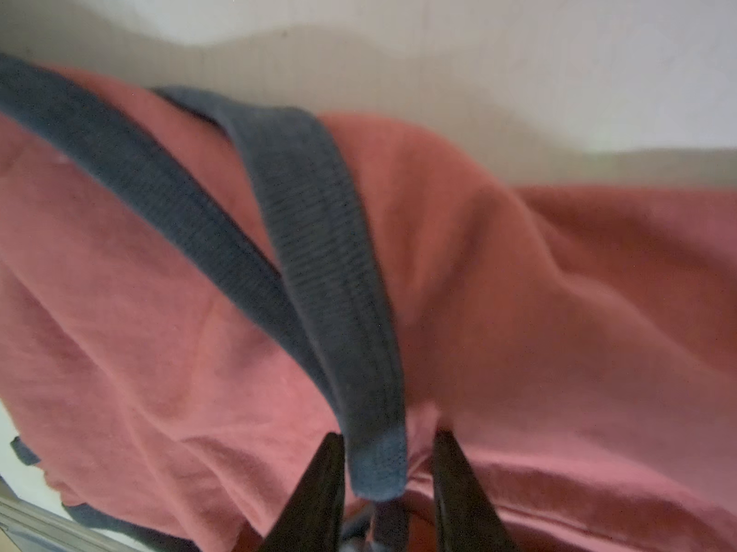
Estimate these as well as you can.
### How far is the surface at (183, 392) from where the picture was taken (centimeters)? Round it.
11 cm

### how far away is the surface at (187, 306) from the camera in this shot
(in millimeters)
96 mm

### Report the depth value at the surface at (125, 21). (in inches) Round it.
3 in

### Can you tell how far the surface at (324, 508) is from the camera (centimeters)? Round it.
7 cm

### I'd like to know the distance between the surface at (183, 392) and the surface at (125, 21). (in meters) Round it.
0.10 m

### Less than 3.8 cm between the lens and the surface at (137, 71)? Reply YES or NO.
NO

